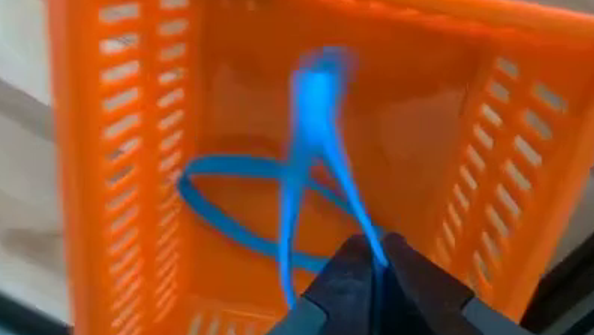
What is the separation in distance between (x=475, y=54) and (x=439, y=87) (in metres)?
0.014

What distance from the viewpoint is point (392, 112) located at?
15.4 centimetres

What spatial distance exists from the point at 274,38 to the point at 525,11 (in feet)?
0.263

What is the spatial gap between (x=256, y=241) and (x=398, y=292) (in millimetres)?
109

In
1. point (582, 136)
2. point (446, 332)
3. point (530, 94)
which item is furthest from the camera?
point (530, 94)

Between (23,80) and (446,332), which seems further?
(23,80)

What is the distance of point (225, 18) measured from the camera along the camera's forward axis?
0.482 ft

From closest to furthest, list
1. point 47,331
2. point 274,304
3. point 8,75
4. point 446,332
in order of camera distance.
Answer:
point 446,332 < point 8,75 < point 274,304 < point 47,331

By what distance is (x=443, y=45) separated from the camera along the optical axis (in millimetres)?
141

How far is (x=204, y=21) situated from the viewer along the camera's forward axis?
0.148 m

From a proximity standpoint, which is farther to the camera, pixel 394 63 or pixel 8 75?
pixel 8 75

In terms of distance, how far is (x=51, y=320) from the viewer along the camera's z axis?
0.221 m

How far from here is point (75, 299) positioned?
0.131 meters

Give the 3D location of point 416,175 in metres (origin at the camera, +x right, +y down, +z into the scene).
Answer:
(0.041, 0.003, 0.162)

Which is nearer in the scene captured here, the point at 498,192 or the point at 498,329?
the point at 498,329

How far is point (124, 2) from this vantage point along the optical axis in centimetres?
11.2

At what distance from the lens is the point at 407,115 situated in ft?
0.502

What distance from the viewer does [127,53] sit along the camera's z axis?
4.70 inches

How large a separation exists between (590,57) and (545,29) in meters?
0.014

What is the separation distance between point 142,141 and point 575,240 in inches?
5.84

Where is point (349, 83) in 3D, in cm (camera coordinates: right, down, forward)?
(1.7, -2.6, 15.1)

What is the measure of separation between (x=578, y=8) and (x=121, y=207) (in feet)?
0.459

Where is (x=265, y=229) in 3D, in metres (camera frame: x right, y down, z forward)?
(-0.011, 0.023, 0.180)
